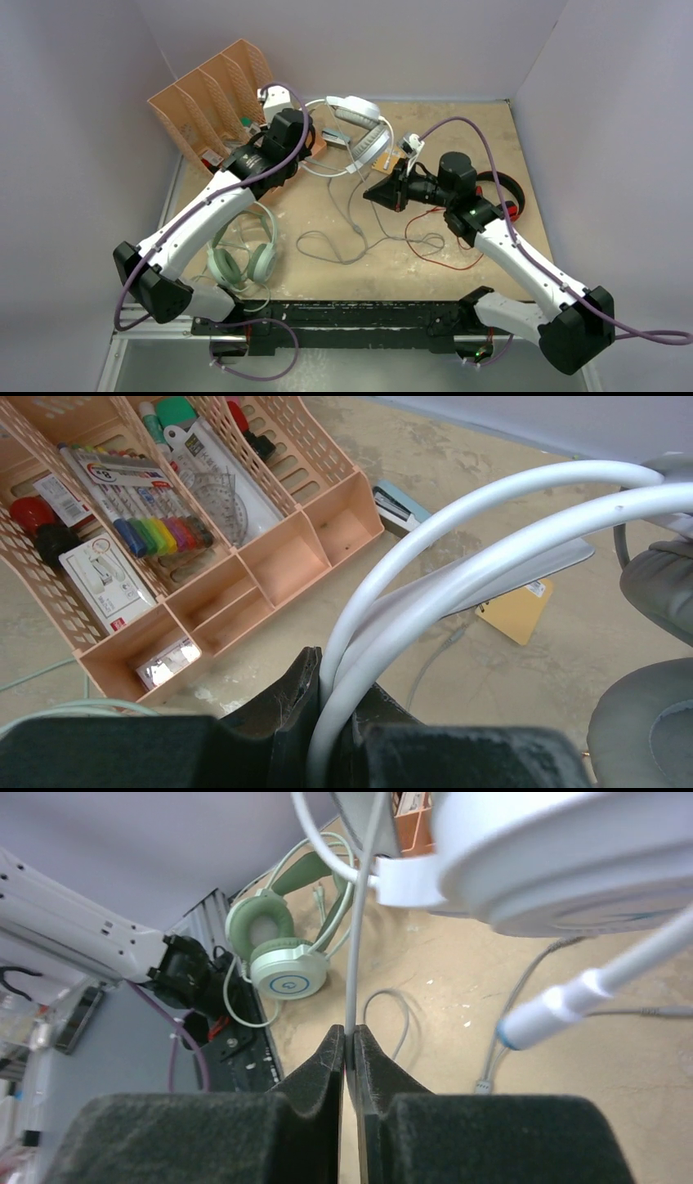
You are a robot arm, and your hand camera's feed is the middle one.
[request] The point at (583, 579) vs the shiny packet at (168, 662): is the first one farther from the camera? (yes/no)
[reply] Yes.
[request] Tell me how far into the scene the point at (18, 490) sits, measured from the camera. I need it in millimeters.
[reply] ~400 millimeters.
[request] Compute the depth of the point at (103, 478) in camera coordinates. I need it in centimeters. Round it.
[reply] ~35 centimeters.
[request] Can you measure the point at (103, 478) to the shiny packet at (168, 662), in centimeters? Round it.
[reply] ~20 centimeters.
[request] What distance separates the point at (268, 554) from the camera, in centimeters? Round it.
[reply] ~41 centimeters.
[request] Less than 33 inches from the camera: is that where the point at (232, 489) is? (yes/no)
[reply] Yes.
